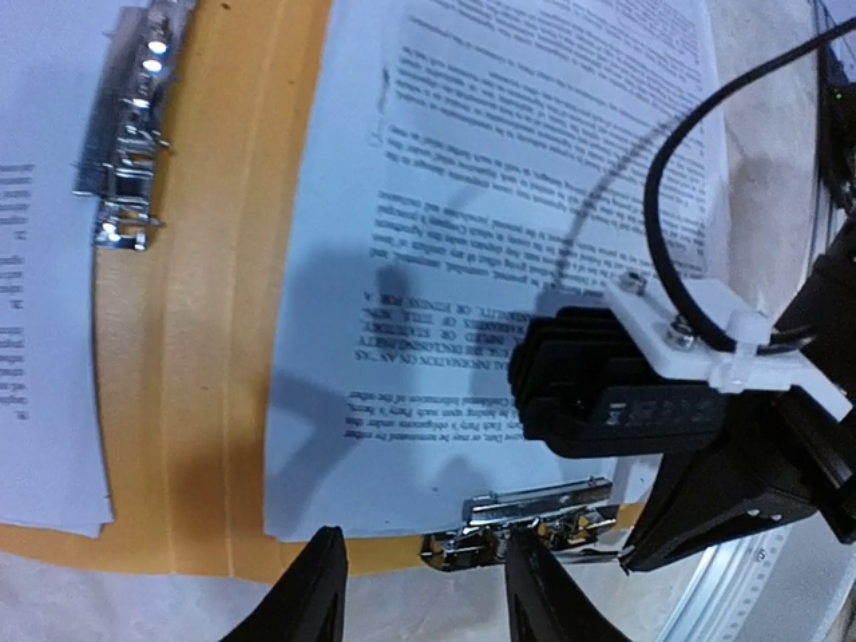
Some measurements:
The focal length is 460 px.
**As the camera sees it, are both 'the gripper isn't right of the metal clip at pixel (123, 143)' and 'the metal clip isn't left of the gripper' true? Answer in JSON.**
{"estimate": "no"}

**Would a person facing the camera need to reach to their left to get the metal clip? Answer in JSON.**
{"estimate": "no"}

